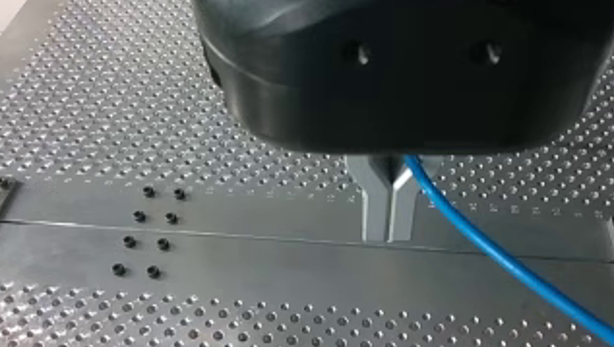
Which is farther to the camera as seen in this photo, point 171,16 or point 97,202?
point 171,16

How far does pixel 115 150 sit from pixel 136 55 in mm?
162

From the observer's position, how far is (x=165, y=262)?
53.0cm

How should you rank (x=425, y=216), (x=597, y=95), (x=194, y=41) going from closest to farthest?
(x=425, y=216) < (x=597, y=95) < (x=194, y=41)

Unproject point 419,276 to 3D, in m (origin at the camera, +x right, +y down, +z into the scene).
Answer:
(0.099, 0.091, 0.511)

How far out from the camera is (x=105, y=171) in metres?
0.607

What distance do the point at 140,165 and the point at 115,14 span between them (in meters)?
0.286

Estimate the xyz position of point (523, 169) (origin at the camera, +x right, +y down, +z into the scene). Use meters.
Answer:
(0.223, -0.004, 0.595)

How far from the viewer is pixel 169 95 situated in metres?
0.686

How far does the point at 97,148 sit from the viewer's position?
2.070ft

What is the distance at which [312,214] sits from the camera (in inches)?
22.16

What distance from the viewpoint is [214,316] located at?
19.34 inches

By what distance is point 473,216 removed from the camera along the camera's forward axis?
1.820ft

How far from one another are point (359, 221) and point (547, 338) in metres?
0.192

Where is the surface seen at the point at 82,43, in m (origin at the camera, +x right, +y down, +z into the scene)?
(-0.276, -0.160, 0.756)

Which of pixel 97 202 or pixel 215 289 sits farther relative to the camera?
pixel 97 202

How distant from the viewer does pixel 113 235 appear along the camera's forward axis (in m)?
0.552

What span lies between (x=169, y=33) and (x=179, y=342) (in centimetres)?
43.3

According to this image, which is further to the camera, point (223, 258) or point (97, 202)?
point (97, 202)

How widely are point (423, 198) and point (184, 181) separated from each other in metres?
0.237

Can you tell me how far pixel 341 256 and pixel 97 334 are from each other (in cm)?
21.2

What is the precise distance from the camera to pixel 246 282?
0.513 metres

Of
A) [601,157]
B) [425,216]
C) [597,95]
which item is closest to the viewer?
[425,216]
